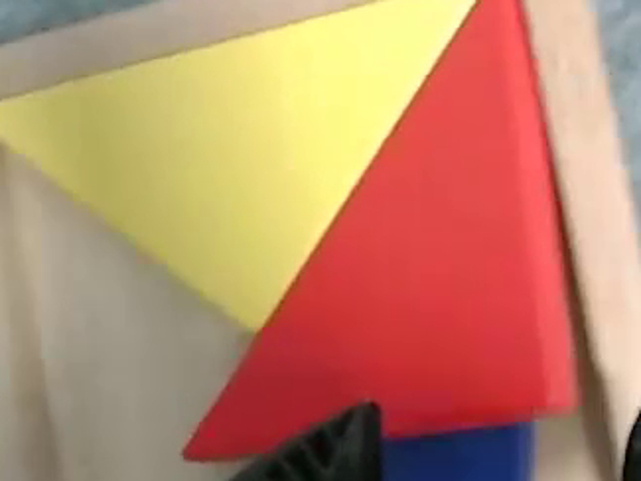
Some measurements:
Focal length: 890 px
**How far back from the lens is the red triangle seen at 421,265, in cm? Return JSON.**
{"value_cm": 14.0}

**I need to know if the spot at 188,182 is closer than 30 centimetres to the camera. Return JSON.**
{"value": true}

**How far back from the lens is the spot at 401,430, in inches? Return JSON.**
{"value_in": 5.5}

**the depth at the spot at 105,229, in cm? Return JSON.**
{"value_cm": 17.1}

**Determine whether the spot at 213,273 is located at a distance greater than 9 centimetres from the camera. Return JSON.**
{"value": true}

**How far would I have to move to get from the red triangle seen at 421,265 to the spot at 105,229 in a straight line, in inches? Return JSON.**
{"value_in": 2.5}

